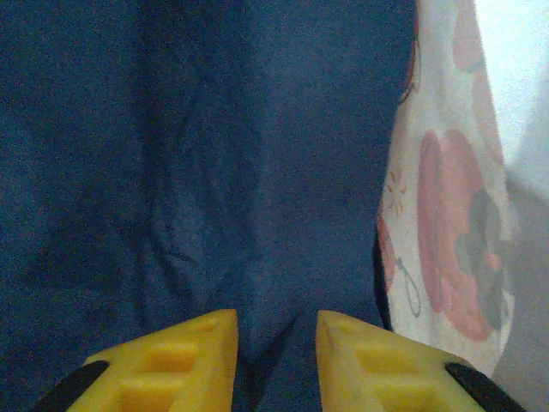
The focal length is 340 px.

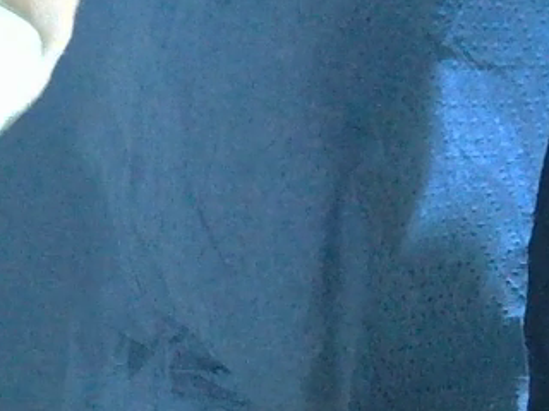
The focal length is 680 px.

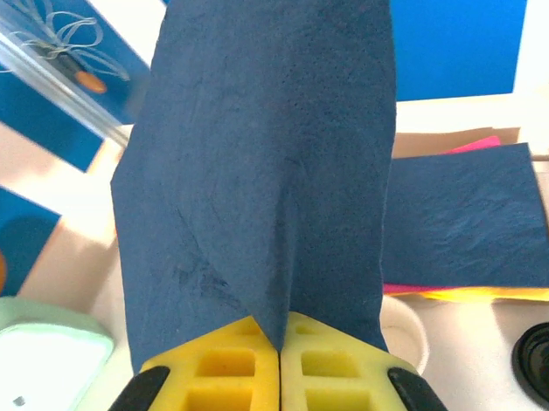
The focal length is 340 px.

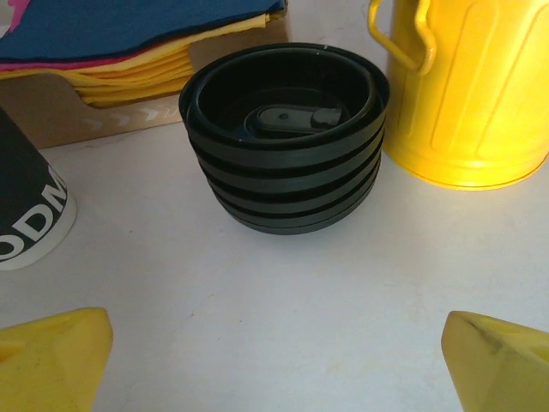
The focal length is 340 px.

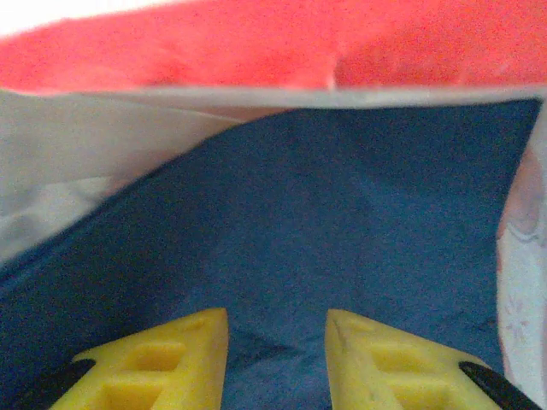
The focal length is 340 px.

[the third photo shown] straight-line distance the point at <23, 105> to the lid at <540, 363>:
93.0 centimetres
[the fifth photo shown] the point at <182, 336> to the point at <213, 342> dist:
0.7 centimetres
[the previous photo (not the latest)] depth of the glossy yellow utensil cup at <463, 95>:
13.4 centimetres
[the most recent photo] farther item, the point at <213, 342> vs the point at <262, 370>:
The point at <262, 370>
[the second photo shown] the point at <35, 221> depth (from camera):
17.3 centimetres
